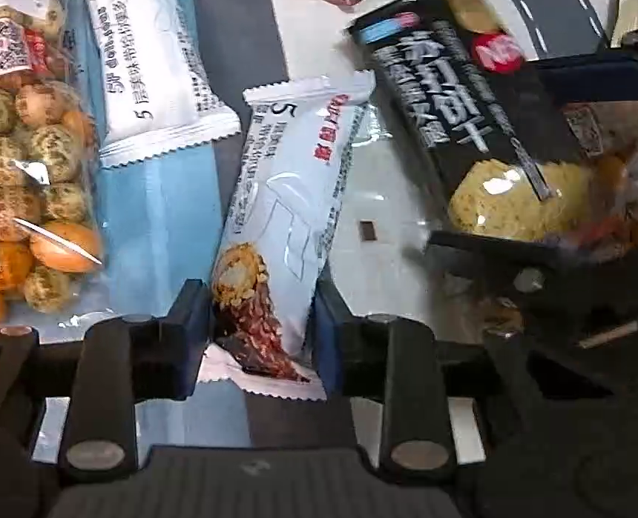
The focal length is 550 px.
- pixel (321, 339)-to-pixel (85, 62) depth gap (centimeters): 3.8
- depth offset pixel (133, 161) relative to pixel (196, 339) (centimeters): 5.5
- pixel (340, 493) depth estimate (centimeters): 6.0
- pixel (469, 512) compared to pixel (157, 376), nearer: pixel (469, 512)
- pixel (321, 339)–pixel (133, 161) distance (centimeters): 9.3
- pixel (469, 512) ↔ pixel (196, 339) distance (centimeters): 7.8
